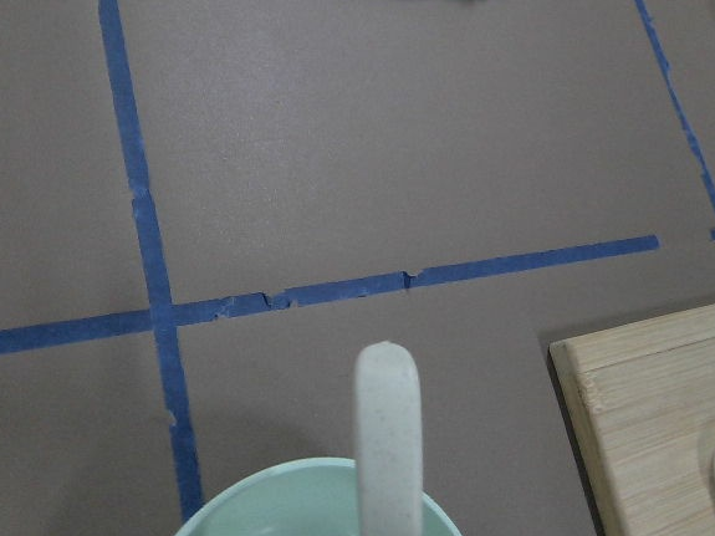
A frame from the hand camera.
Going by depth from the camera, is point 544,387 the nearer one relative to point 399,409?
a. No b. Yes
a
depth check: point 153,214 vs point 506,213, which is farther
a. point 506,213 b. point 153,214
a
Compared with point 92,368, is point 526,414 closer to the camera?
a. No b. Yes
a
